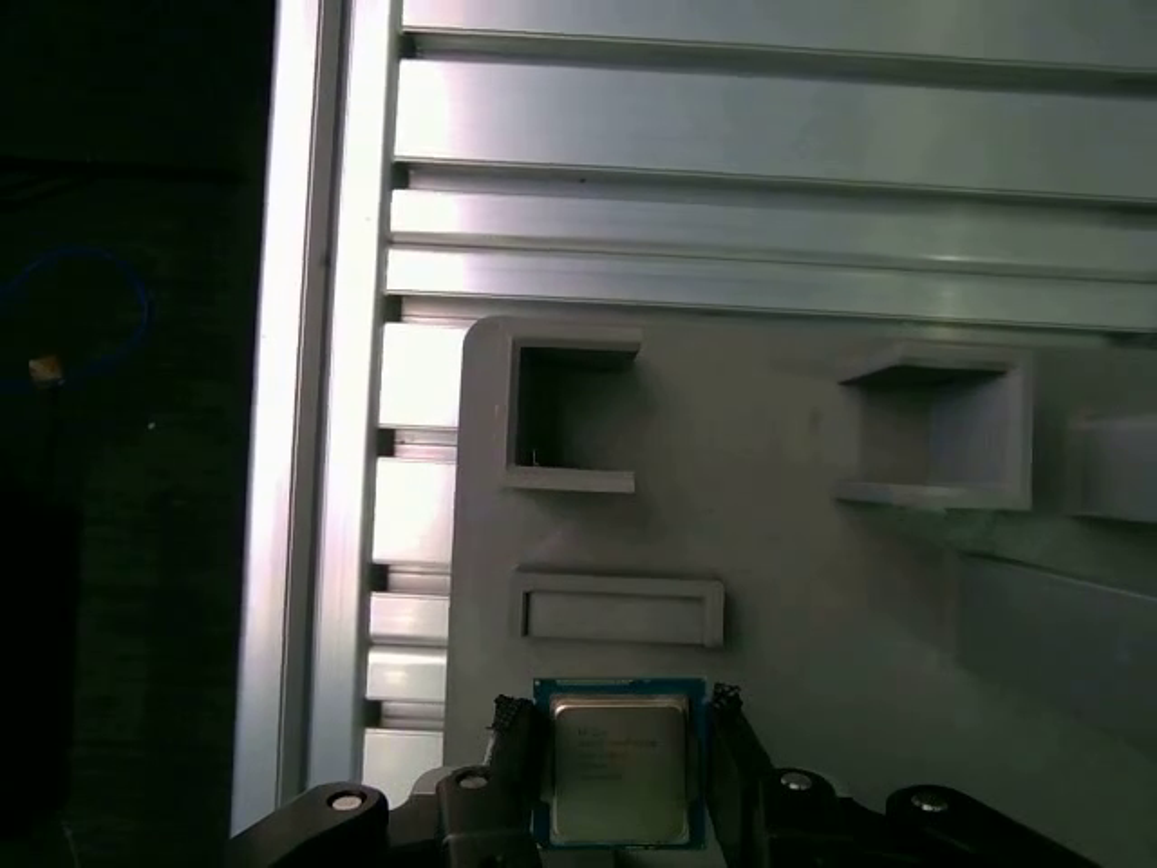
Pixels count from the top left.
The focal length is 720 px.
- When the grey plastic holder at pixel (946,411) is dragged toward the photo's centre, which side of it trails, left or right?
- right
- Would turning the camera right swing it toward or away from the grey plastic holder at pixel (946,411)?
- toward
